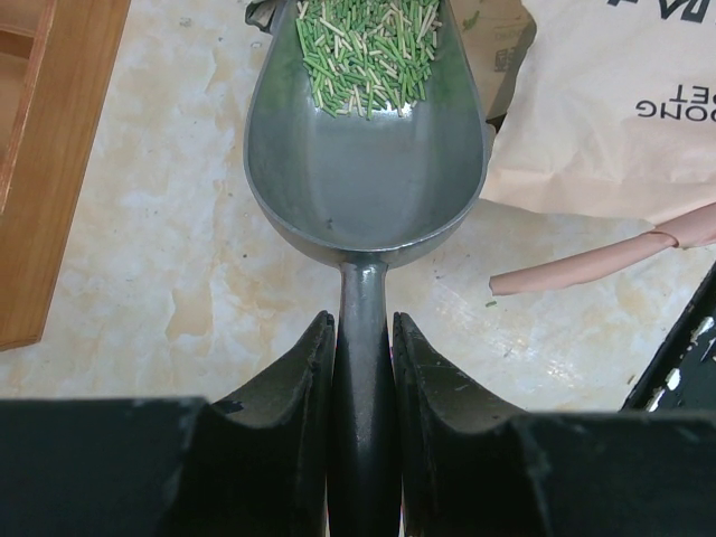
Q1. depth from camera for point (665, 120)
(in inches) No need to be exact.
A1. Around 6 inches.

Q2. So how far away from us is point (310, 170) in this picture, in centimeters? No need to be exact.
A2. Around 17 centimeters.

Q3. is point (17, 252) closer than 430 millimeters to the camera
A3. Yes.

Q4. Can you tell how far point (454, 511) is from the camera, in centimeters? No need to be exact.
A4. Around 6 centimeters.

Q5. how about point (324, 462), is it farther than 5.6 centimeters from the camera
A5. Yes.

